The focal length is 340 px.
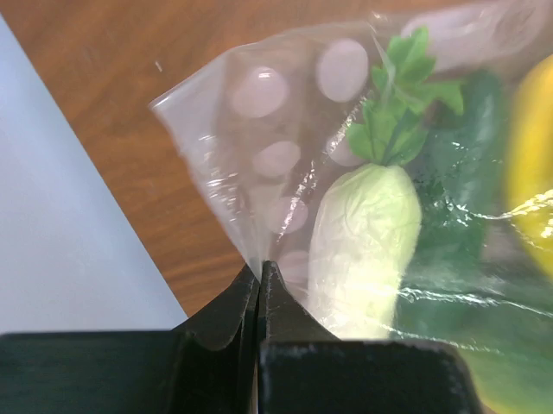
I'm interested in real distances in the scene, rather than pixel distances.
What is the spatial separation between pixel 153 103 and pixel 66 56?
75mm

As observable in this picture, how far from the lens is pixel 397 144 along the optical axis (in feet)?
0.643

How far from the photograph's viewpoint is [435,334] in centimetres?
21.5

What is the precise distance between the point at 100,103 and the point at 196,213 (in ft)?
0.353

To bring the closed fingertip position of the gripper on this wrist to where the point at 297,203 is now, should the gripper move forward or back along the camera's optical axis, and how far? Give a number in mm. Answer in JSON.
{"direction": "forward", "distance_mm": 76}

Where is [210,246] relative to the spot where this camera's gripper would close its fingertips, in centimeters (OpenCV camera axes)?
(-5.0, 0.5, 12.5)

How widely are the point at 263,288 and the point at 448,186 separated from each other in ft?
0.462

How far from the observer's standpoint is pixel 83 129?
0.263 m

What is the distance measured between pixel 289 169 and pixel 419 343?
193mm

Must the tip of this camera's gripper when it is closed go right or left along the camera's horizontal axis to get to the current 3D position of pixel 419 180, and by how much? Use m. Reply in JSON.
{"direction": "right", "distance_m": 0.090}

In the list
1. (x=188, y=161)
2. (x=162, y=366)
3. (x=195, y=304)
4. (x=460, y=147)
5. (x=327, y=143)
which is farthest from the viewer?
(x=195, y=304)

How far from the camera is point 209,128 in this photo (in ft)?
0.748

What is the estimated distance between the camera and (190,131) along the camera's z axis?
0.768 ft

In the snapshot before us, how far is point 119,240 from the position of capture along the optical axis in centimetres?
30.2

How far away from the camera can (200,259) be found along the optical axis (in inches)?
11.14

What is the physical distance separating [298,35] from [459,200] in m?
0.132

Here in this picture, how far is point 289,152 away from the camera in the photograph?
220mm

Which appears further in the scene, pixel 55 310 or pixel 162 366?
pixel 55 310

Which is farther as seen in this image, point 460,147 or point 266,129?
point 266,129

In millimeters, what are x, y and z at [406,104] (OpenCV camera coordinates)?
(69, -59, 187)

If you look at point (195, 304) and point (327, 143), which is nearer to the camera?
point (327, 143)

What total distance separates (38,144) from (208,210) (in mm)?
159

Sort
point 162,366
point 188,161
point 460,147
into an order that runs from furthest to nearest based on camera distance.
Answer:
point 188,161, point 460,147, point 162,366

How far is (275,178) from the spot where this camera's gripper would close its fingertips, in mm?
90

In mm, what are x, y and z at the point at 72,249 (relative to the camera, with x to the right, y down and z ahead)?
(-178, 34, 282)

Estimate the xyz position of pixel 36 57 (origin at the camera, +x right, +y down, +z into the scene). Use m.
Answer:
(-0.182, -0.113, 0.246)

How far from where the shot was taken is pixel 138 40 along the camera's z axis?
0.218 metres
